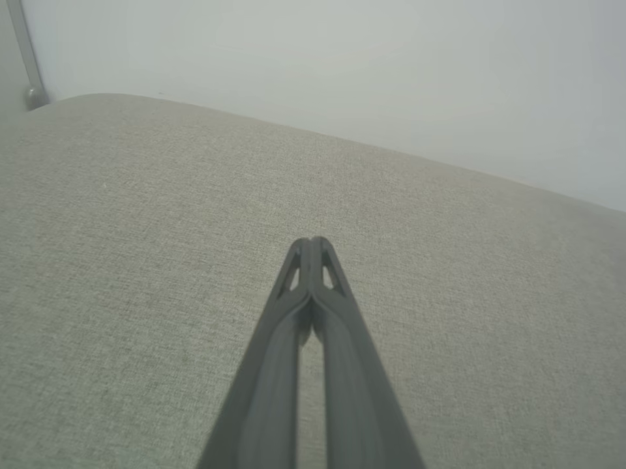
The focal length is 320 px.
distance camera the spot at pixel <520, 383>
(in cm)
Estimated at 21.2 cm.
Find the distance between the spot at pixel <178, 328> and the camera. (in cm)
Roughly 20.2 cm.
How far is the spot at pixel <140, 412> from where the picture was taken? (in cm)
16.9 cm.
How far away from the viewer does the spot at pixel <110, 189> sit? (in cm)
Looks like 28.5 cm.
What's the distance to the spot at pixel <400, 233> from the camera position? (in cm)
I'd estimate 30.6 cm.
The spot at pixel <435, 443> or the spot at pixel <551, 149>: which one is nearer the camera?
The spot at pixel <435, 443> is the nearer one.
